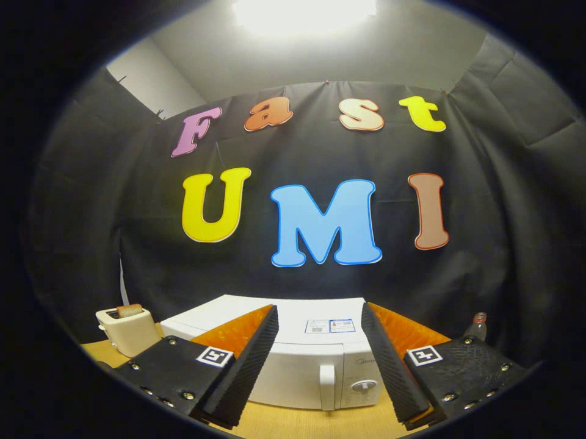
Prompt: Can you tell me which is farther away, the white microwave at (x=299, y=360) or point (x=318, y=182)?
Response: point (x=318, y=182)

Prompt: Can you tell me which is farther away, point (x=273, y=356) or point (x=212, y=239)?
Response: point (x=212, y=239)

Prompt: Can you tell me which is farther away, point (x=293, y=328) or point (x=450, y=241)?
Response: point (x=450, y=241)

